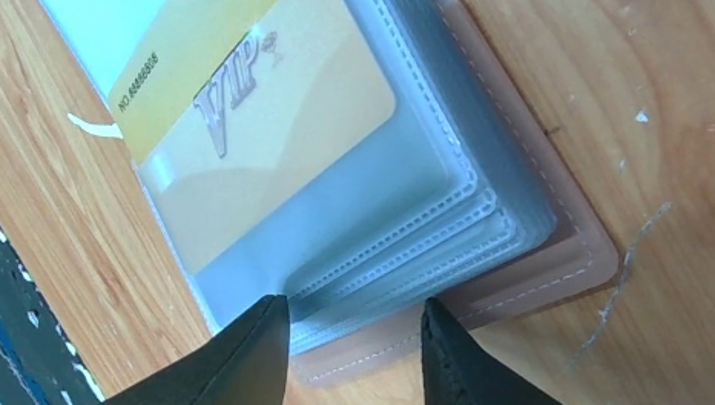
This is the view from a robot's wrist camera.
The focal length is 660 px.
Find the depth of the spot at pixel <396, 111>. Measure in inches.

Estimated at 4.5 in.

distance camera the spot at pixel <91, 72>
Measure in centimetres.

It's roughly 17.8 cm from the lens.

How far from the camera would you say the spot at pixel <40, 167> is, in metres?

Maybe 0.244 m.

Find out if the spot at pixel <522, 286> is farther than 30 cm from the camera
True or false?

False.

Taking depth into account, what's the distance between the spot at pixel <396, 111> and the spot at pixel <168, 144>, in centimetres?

Looks like 7.2 cm.

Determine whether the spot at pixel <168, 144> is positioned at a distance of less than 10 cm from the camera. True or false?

False.

